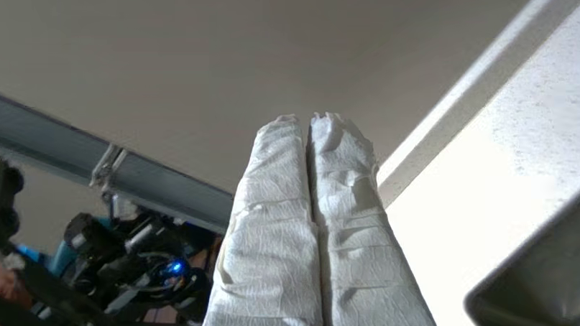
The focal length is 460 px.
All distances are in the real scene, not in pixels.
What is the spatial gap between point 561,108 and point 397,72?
0.563ft

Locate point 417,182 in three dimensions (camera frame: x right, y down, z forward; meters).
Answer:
(0.160, 0.025, 0.595)

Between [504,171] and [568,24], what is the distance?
0.178 meters

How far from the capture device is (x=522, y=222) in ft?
1.602

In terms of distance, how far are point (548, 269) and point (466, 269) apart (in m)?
0.086

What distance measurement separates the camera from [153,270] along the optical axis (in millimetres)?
829

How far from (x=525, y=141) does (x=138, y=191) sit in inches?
18.09

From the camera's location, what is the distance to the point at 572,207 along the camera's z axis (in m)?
0.465

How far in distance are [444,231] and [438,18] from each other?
0.787 feet

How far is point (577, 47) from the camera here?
51.2 centimetres

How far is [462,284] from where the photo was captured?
1.669 ft

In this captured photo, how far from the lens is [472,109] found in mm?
567

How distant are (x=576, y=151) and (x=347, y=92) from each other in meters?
0.237

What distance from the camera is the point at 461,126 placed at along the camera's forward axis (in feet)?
1.888

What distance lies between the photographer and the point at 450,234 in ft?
1.772

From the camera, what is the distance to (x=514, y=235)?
0.490 meters

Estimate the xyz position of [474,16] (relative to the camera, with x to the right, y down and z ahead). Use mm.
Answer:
(204, -162, 526)

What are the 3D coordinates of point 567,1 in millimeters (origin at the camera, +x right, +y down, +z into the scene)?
(302, -177, 523)
